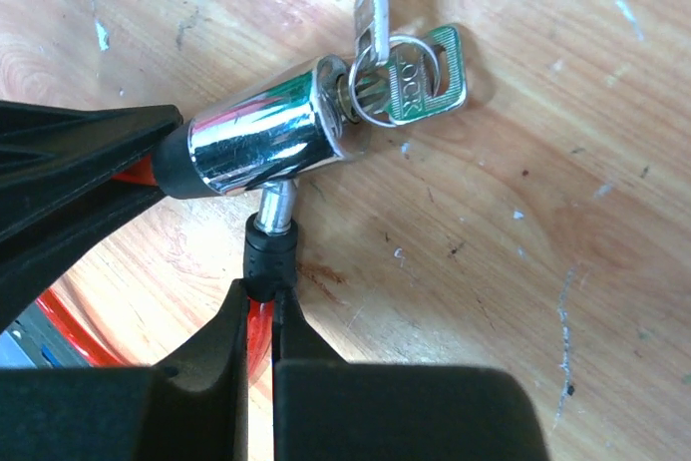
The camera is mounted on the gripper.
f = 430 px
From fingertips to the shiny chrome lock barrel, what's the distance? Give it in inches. Around 2.7 inches to the shiny chrome lock barrel.
